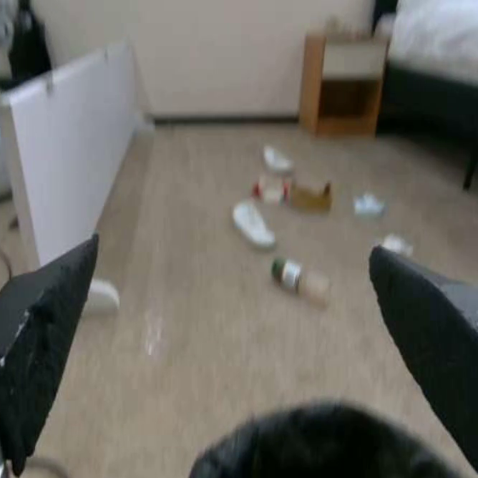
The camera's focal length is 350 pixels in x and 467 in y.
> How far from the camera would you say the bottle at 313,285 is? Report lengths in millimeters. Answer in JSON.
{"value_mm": 948}
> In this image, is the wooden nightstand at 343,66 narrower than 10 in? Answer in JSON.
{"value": false}
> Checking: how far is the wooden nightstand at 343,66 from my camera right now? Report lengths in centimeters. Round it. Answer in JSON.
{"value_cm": 203}
